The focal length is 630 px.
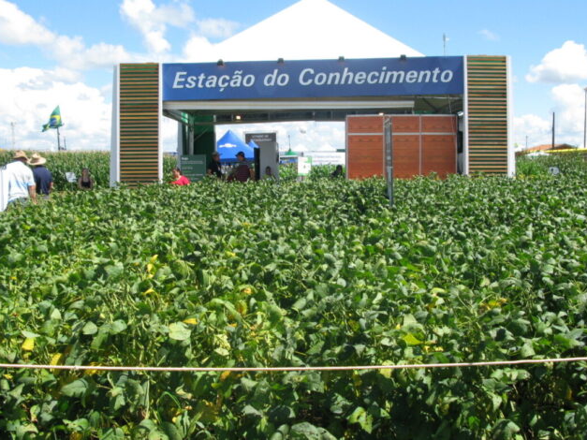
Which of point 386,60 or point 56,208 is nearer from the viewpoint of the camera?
point 56,208

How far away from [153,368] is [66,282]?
1.14 meters

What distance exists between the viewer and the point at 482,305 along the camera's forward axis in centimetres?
298

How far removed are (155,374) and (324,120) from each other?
20.1 m

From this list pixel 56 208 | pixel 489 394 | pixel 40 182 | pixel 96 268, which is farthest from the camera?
pixel 40 182

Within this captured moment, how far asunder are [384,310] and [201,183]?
7670 millimetres

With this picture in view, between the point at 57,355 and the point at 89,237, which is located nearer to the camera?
the point at 57,355

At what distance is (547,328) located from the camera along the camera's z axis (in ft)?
8.34

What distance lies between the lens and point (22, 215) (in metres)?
6.07

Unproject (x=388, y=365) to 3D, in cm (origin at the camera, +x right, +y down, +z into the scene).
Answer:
(35, 53, 232)

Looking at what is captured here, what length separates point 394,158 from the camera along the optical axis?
56.1 ft

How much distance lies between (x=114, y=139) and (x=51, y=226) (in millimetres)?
11777

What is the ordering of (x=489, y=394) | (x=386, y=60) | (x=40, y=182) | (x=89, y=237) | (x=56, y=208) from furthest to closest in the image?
1. (x=386, y=60)
2. (x=40, y=182)
3. (x=56, y=208)
4. (x=89, y=237)
5. (x=489, y=394)

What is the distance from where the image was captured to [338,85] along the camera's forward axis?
16295 millimetres

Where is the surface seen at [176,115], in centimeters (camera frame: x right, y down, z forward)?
(-361, -322, 1943)

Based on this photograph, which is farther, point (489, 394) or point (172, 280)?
point (172, 280)

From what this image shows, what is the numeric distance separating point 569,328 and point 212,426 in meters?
1.58

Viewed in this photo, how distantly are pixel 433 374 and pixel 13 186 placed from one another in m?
9.94

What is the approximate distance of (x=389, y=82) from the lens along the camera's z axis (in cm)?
1625

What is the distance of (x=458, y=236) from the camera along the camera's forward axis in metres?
4.90

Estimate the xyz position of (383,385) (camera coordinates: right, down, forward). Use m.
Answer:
(0.32, 0.59, 2.29)

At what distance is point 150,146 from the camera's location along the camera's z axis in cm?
1661

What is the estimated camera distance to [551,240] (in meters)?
4.29
